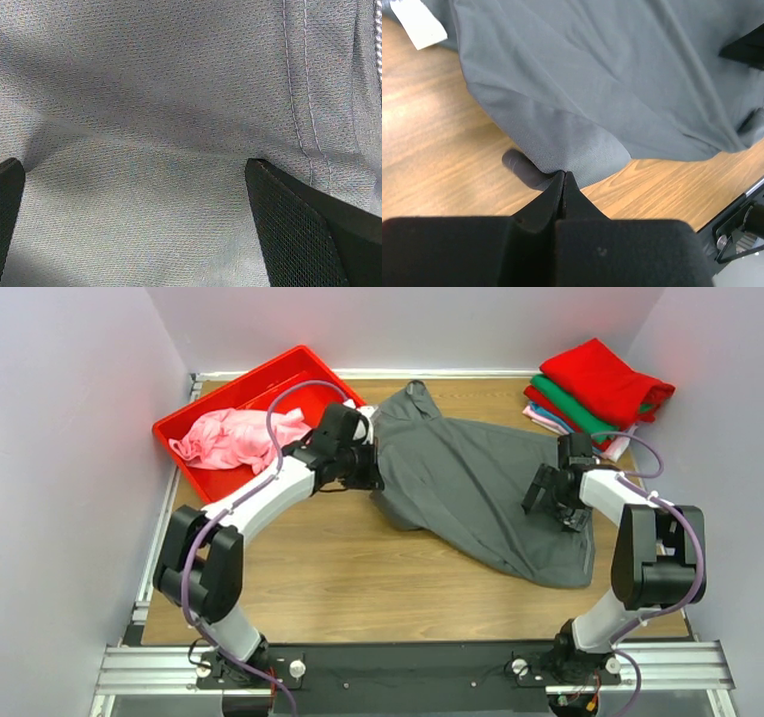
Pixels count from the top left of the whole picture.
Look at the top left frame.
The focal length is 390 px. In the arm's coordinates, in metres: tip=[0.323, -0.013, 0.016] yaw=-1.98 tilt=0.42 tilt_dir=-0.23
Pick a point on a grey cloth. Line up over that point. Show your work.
Grey cloth: at (145, 24)
Going straight down, the gripper lands at: (133, 160)
Offset right in the picture ≈ 0.006 m
Offset up in the picture ≈ 0.054 m
Picture right, in the arm's axes = (cos(yaw), sin(yaw)) = (cos(-1.98), sin(-1.98)) = (-0.398, -0.917)
Picture up, in the arm's axes = (-sin(yaw), cos(yaw)) = (0.917, -0.398)
Move = offset right · picture right + offset up · picture up = 0.006 · (-0.398, -0.917) + 0.054 · (0.917, -0.398) = (0.047, -0.027) m
Target = tip + move = (0.323, -0.013) + (0.047, -0.027) = (0.370, -0.040) m
Distance to move = √(0.047² + (-0.027)²) = 0.054 m
Lined up already (within 0.02 m)? 0.054 ≥ 0.02, so no
